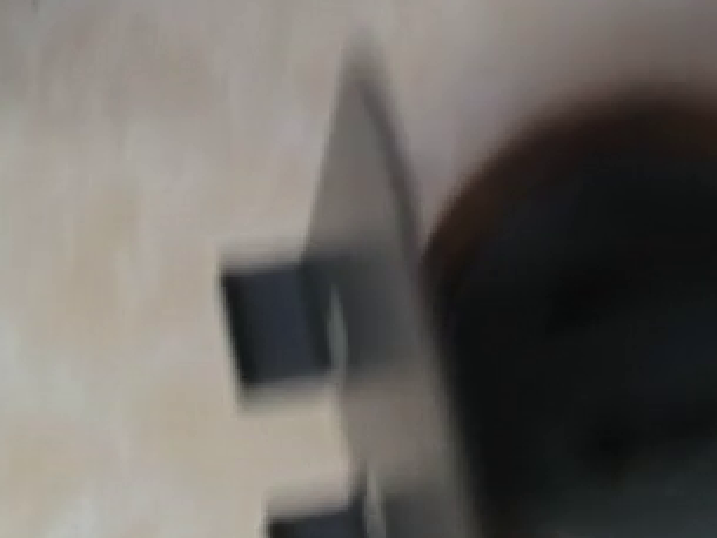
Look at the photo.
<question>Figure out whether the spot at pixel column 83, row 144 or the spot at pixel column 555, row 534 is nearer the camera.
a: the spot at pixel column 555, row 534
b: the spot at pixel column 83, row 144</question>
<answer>a: the spot at pixel column 555, row 534</answer>
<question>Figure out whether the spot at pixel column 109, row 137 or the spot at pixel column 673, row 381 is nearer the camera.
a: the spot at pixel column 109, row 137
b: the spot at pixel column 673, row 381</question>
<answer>b: the spot at pixel column 673, row 381</answer>
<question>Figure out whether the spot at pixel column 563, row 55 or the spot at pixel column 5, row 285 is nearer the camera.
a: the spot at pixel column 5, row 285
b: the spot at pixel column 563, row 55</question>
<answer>b: the spot at pixel column 563, row 55</answer>
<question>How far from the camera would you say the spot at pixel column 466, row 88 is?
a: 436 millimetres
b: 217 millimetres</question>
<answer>b: 217 millimetres</answer>
